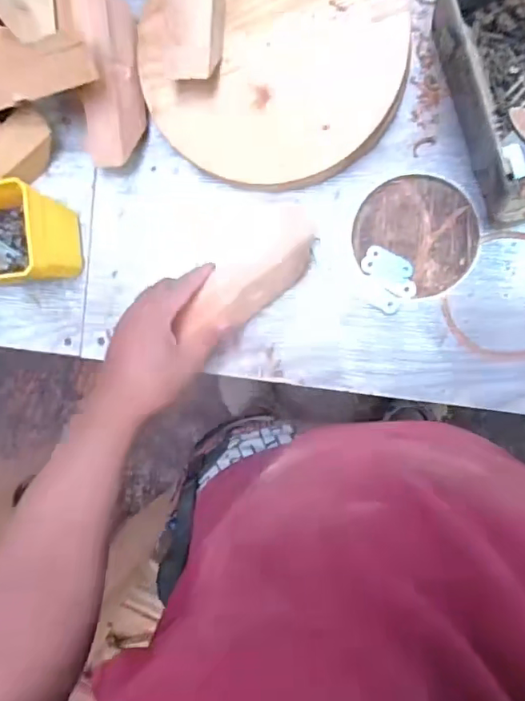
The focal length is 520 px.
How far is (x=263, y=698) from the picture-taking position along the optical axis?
0.576 feet

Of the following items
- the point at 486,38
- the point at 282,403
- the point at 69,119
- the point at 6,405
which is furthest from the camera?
the point at 6,405

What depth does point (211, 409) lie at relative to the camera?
140.2 centimetres

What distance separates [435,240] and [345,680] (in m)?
0.379

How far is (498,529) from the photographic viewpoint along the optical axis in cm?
23.2

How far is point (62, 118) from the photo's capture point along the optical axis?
511mm

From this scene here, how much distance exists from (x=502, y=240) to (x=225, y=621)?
390 millimetres

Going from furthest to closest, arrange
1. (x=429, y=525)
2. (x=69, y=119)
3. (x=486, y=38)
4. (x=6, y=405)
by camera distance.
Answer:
(x=6, y=405) > (x=69, y=119) > (x=486, y=38) > (x=429, y=525)

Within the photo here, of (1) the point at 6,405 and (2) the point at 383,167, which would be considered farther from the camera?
(1) the point at 6,405

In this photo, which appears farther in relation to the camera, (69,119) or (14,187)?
(69,119)

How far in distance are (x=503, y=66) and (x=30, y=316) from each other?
49.7 centimetres

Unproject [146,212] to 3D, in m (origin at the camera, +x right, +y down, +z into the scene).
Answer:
(-0.114, -0.137, 0.508)

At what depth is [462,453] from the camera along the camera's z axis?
11.94 inches

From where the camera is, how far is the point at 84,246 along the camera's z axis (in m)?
0.523

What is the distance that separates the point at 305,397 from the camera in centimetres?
127.7

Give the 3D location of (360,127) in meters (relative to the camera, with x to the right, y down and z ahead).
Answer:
(0.085, -0.193, 0.434)

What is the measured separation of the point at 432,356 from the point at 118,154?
1.120 feet

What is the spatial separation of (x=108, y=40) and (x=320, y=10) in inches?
7.30

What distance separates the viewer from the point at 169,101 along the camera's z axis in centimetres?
45.5

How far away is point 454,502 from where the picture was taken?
0.809 ft

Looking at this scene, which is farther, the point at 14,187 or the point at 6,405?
the point at 6,405

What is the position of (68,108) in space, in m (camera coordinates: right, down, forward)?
(-0.193, -0.241, 0.510)

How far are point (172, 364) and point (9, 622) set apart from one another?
0.200 metres
